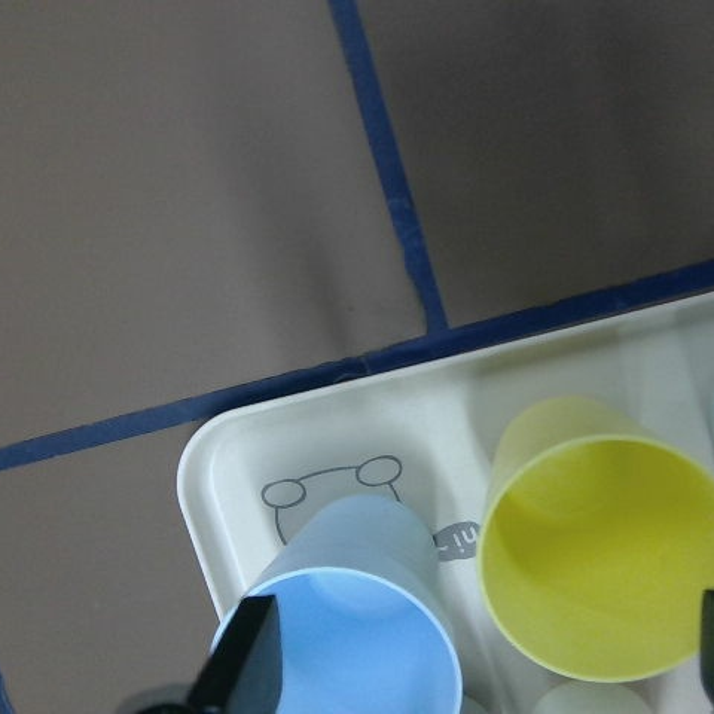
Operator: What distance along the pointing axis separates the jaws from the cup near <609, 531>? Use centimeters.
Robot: ~9.3 cm
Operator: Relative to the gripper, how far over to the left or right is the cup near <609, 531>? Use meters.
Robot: 0.052 m right
